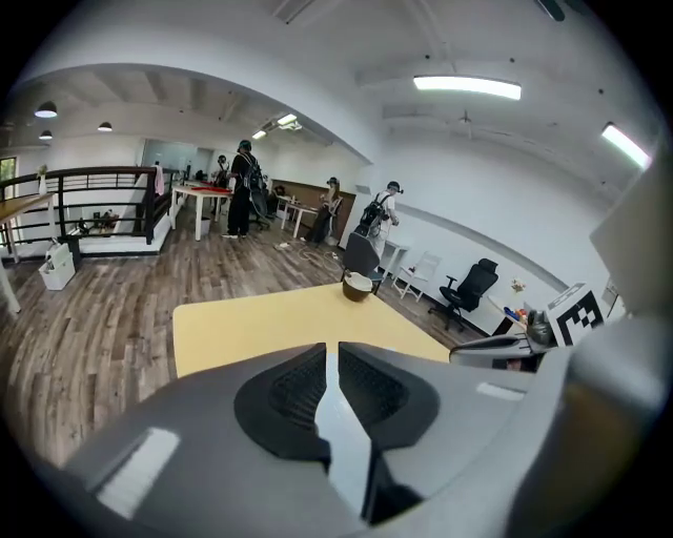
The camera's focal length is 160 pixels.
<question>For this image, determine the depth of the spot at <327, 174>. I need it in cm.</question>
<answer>About 455.7 cm.</answer>
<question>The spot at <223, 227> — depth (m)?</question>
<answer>About 2.976 m.</answer>
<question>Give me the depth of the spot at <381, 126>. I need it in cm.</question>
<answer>About 273.9 cm.</answer>
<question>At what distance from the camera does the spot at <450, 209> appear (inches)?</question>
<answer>About 96.3 in.</answer>
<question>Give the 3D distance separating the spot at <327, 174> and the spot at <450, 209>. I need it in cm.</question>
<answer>About 364.4 cm.</answer>
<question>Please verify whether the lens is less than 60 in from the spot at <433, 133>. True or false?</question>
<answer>False.</answer>
